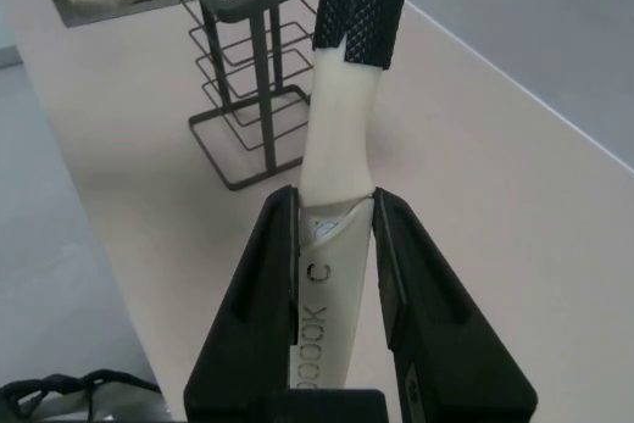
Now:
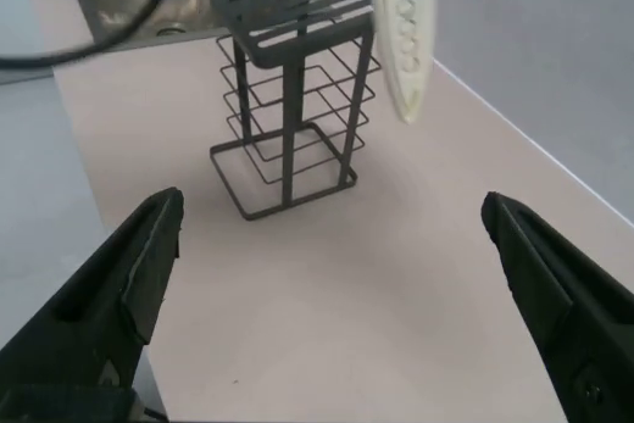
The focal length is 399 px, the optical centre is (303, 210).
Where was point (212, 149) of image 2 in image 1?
[191, 120]
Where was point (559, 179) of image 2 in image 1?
[553, 127]
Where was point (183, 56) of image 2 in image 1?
[155, 25]
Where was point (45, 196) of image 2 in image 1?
[38, 184]
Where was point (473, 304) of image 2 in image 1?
[467, 259]
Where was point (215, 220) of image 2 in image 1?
[197, 192]
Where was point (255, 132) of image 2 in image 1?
[233, 99]
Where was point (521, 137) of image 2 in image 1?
[513, 85]
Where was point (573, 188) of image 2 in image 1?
[568, 134]
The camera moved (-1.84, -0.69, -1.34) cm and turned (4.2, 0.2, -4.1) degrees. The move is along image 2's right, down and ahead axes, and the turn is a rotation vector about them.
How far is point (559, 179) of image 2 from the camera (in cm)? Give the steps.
Same point in image 1: (553, 127)
Lens distortion: small
Corrected for the turn = (553, 127) rotated by (-4.2, -0.2, 4.1) degrees = (553, 175)
Shift in x = 553 - 559 = -6 px, too small to triangulate
Estimated depth: about 58.0 cm
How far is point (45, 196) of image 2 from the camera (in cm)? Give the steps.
Same point in image 1: (38, 184)
Lens distortion: small
Corrected for the turn = (38, 184) rotated by (-4.2, -0.2, 4.1) degrees = (38, 194)
Shift in x = 38 - 45 = -7 px, too small to triangulate
Estimated depth: about 145.4 cm
